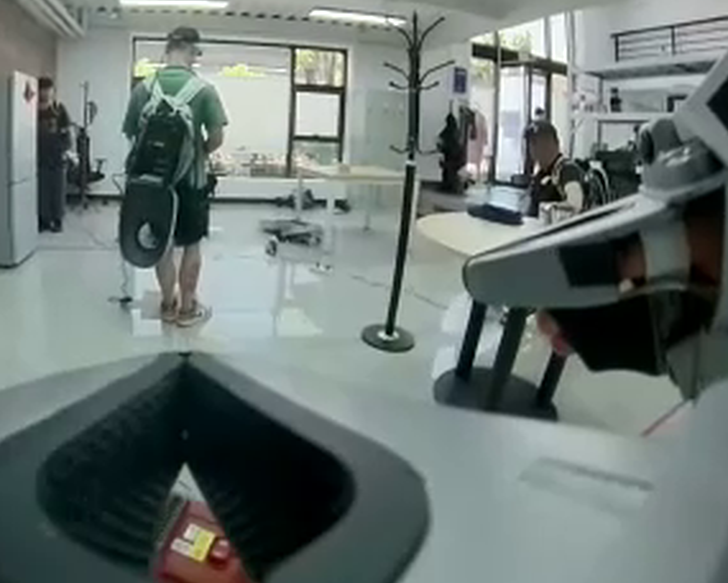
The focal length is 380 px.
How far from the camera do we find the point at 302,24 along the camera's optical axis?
4521 millimetres

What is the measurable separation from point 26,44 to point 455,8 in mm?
5098

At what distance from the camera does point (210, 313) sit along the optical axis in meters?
2.199

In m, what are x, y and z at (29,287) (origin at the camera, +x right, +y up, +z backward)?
(-2.056, -0.109, -1.876)

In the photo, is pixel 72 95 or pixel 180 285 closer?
pixel 180 285

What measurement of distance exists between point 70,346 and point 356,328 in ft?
5.118

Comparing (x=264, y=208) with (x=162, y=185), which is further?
(x=264, y=208)

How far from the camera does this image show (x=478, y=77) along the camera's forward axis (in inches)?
252.43

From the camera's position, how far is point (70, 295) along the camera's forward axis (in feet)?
6.402

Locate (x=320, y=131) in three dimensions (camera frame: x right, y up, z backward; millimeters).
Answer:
(-504, 2208, -5224)

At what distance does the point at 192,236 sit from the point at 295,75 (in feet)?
12.841

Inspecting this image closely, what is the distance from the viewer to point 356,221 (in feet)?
16.974

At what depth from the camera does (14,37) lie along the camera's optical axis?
83.62 inches

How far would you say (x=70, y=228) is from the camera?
3085mm

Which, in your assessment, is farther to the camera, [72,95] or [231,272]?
[72,95]

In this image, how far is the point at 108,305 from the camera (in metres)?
1.978

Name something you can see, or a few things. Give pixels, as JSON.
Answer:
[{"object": "red vacuum cleaner", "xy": [195, 548]}]

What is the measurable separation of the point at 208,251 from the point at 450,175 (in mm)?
4608
